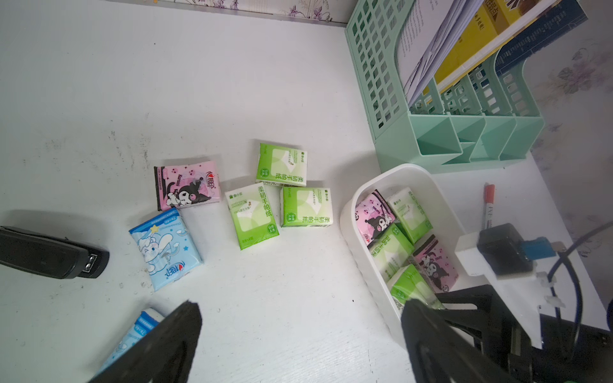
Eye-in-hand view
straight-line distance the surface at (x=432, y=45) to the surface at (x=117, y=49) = 0.45 m
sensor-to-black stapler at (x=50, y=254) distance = 0.21 m
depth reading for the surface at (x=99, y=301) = 0.24 m
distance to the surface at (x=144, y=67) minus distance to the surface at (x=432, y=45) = 0.07 m
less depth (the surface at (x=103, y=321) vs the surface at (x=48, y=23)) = the surface at (x=103, y=321)
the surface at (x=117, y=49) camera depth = 0.33 m
